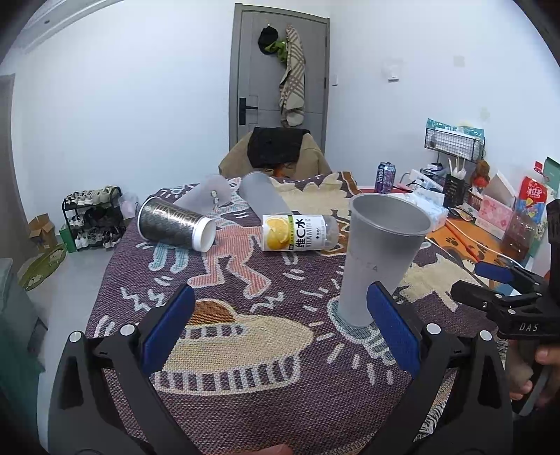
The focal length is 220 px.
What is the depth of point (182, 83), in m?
1.321
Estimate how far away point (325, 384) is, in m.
0.172
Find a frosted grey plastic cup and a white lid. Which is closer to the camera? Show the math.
Frosted grey plastic cup: at (377, 255), depth ≈ 17.2 cm
White lid: at (203, 235), depth ≈ 34.6 cm
Comparison: 17.2 < 34.6
Answer: frosted grey plastic cup
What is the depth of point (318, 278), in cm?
32.0
